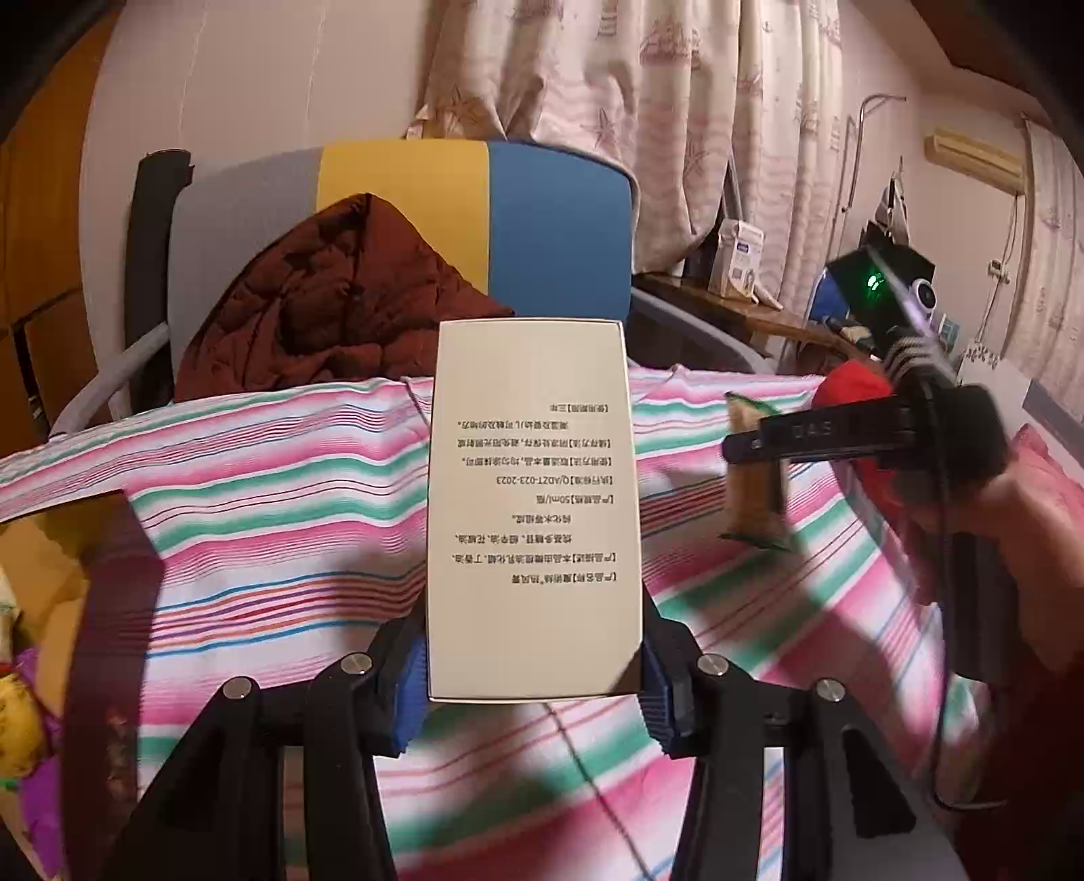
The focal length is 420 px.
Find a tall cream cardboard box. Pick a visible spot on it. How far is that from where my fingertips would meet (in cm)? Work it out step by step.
Where the fingertips would meet: at (532, 581), depth ≈ 13.1 cm
Tall cream cardboard box: at (536, 502), depth ≈ 10.2 cm
Forward = object depth - fingertip depth = 10.2 - 13.1 = -2.9 cm
Right of the fingertips ≈ 0.1 cm
Down from the fingertips ≈ -2.7 cm
Distance = √(forward² + right² + down²) = √((-2.9)² + 0.1² + (-2.7)²) = 4.0 cm
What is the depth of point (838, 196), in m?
1.172
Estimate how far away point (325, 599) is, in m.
0.175
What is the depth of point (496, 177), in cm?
75.5
